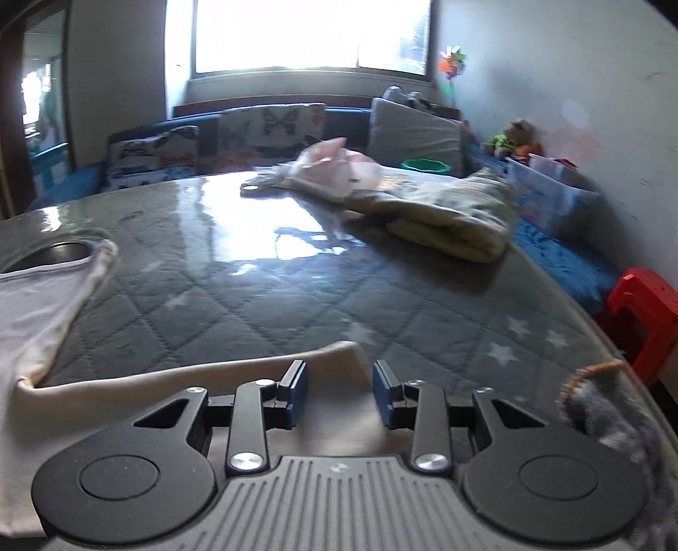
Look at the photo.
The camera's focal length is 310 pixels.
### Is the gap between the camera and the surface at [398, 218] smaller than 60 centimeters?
yep

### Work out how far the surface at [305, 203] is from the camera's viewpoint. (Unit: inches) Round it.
Estimated at 16 inches.

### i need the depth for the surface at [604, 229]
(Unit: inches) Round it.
I'd estimate 41 inches.

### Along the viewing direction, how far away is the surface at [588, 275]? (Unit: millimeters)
Depth: 902 millimeters.

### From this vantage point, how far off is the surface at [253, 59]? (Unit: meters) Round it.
Roughly 2.03 meters.

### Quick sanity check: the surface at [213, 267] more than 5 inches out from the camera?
yep

